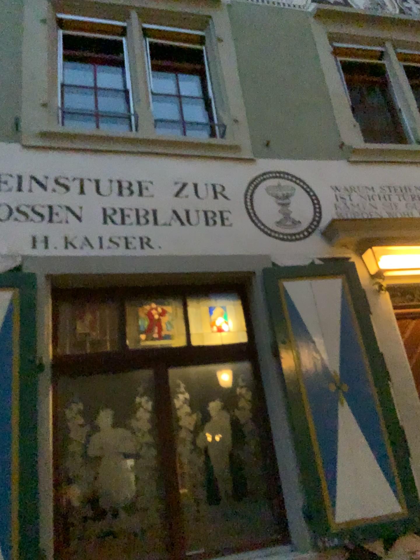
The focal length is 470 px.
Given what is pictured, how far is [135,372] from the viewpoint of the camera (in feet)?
11.0

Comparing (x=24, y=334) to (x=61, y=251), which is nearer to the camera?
(x=24, y=334)

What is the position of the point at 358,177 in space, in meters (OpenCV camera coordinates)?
(1.36, -0.88, 4.28)

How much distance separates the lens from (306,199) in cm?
407

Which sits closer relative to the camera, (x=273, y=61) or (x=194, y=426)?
(x=194, y=426)

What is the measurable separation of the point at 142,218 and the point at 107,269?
509 mm

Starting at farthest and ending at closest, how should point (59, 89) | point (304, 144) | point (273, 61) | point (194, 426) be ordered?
point (273, 61)
point (304, 144)
point (59, 89)
point (194, 426)

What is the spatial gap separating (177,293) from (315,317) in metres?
1.07

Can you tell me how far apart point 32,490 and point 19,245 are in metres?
1.59

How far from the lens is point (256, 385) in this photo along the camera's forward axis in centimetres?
353

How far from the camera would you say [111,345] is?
11.2ft

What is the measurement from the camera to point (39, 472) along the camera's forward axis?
271cm

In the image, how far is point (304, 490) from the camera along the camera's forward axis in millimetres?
3062

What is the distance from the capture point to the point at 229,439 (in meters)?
3.34

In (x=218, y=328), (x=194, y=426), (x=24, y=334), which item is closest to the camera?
(x=24, y=334)

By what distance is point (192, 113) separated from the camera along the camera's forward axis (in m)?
4.40

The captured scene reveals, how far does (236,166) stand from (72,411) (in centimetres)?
236

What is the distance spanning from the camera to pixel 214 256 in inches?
142

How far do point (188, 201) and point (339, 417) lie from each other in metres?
1.98

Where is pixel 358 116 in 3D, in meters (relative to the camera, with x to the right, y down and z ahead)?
(1.49, -1.57, 4.67)

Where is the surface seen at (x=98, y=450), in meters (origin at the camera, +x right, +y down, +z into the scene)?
(-0.73, 1.17, 3.11)

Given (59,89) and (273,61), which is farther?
(273,61)

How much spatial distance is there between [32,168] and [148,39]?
1.96m
